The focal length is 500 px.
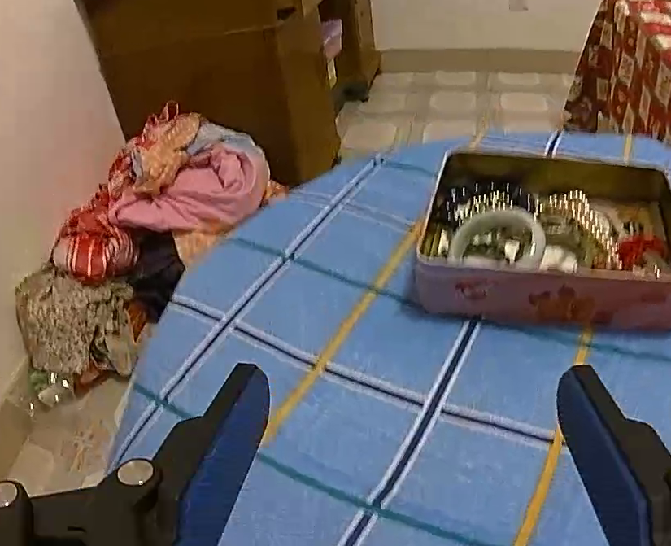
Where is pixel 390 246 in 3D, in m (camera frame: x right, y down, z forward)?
(0.046, -0.021, 0.413)

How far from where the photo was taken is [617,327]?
31.1cm

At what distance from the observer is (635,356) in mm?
290

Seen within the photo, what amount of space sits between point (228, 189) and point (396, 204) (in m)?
0.83

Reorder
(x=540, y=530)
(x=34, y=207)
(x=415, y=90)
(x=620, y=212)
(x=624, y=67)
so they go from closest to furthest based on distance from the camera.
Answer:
(x=540, y=530) < (x=620, y=212) < (x=624, y=67) < (x=34, y=207) < (x=415, y=90)

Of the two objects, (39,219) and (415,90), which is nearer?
(39,219)

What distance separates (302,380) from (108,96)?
1345mm

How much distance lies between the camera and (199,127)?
1.29 metres

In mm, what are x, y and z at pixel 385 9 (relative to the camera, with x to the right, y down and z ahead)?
(200, -1224, 2097)

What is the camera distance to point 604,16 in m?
1.15

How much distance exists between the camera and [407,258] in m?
0.40

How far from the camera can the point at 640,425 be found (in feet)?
0.27

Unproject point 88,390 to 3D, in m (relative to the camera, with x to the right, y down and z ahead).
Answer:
(-0.630, 0.297, 1.131)

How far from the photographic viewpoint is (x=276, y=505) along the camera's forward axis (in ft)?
0.85

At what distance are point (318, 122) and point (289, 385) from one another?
1.26 m

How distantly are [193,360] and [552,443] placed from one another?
24.6 centimetres

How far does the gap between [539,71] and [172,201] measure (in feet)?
5.92

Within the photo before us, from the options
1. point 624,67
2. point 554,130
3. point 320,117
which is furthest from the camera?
point 554,130

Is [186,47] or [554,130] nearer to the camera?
[186,47]

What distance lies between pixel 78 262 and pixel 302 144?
2.245 ft

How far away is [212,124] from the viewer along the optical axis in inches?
51.77

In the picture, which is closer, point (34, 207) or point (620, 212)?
point (620, 212)

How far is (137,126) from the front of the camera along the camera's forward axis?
1.40 meters
